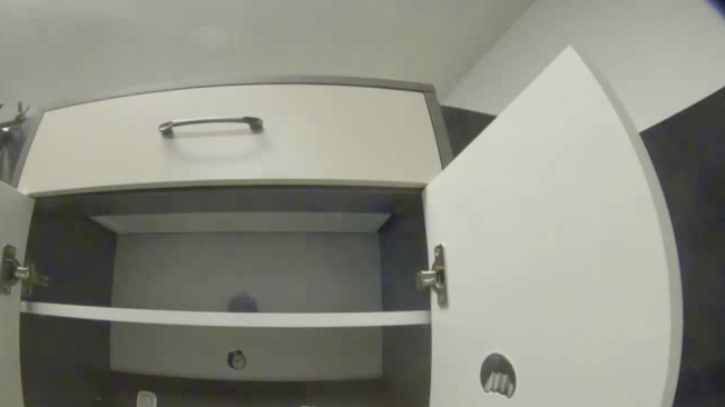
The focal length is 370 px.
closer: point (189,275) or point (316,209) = Point (316,209)
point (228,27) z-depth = 159.4 cm
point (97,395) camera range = 39.3 cm
